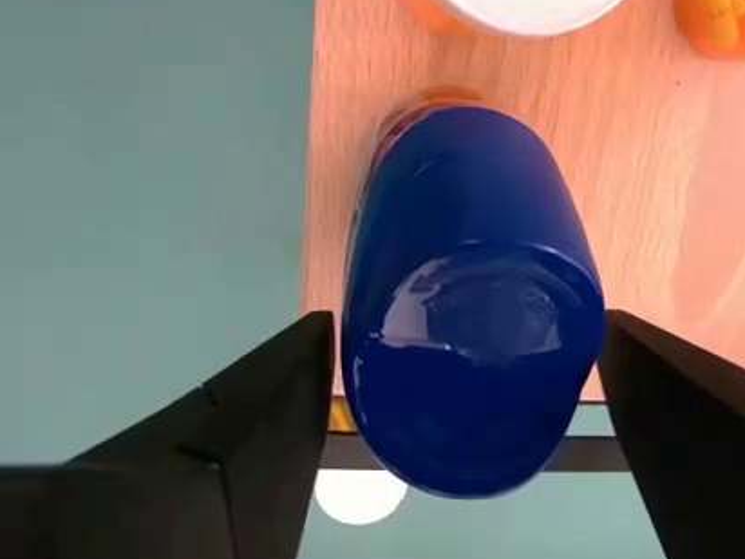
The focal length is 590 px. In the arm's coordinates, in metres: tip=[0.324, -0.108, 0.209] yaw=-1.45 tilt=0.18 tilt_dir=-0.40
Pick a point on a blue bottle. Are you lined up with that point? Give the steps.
Blue bottle: pixel (474, 306)
Going straight down, the gripper lands at: (482, 346)
Gap right in the picture: about -0.005 m
Gap up in the picture: about 0.013 m
Picture right, in the arm's axes = (cos(yaw), sin(yaw)) = (cos(-1.45), sin(-1.45)) = (0.121, -0.993)
Picture up, in the arm's axes = (-sin(yaw), cos(yaw)) = (0.993, 0.121)
Move = gap right * picture right + gap up * picture up = -0.005 * (0.121, -0.993) + 0.013 * (0.993, 0.121) = (0.012, 0.007) m
Goal = tip + move = (0.324, -0.108) + (0.012, 0.007) = (0.336, -0.101) m
Length of the move = sqrt(0.012^2 + 0.007^2) = 0.014 m
Lined up (within 0.02 m)? 0.014 < 0.02, so yes
